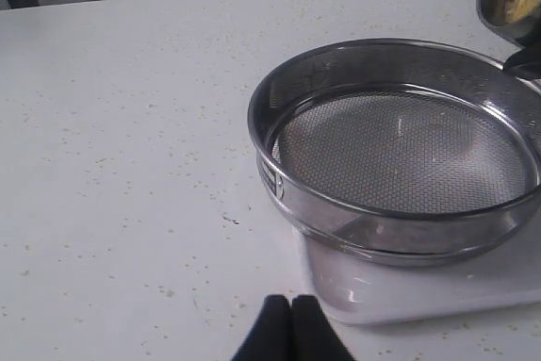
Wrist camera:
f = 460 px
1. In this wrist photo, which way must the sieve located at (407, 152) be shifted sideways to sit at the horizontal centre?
Left.
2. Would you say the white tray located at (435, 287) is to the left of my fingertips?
No.
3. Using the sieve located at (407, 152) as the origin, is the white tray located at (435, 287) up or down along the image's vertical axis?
Down.
